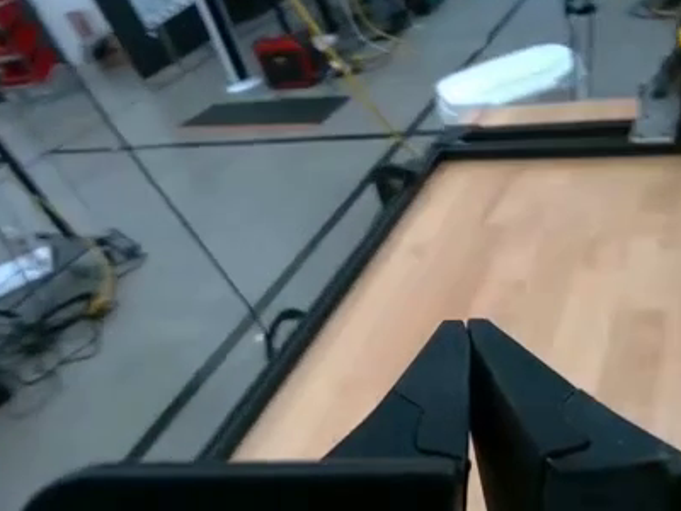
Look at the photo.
depth from camera for point [356, 4]
Reply in plain English.

4.80 m.

depth from camera for point [470, 370]
Reply in plain English.

0.08 m.

depth from camera for point [142, 440]
Reply in plain English.

1.98 m.

depth from camera for point [14, 287]
Reply in plain English.

3.05 m.

depth from camera for point [89, 327]
Reply in plain English.

2.71 m.

